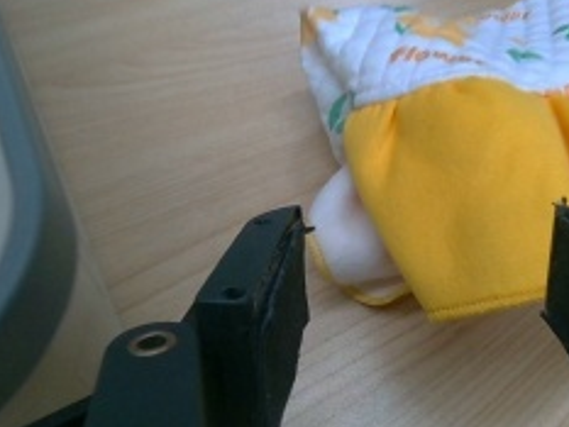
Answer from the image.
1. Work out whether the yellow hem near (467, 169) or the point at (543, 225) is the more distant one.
The yellow hem near (467, 169).
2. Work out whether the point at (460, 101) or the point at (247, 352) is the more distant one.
The point at (460, 101).
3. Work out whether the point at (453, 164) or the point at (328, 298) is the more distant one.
The point at (328, 298).
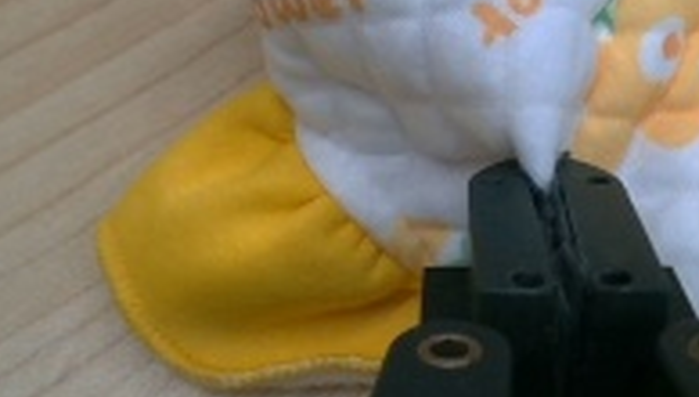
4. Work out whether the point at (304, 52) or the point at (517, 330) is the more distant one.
The point at (304, 52).
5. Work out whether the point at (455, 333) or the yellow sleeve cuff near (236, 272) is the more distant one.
The yellow sleeve cuff near (236, 272).
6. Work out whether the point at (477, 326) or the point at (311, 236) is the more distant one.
The point at (311, 236).
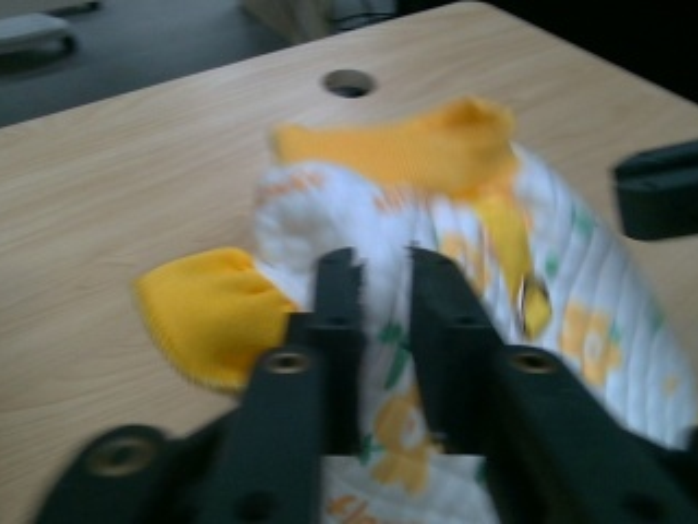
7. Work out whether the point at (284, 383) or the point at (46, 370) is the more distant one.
The point at (46, 370).
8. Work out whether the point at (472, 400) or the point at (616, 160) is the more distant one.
The point at (616, 160).
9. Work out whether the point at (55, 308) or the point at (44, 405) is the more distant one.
The point at (55, 308).
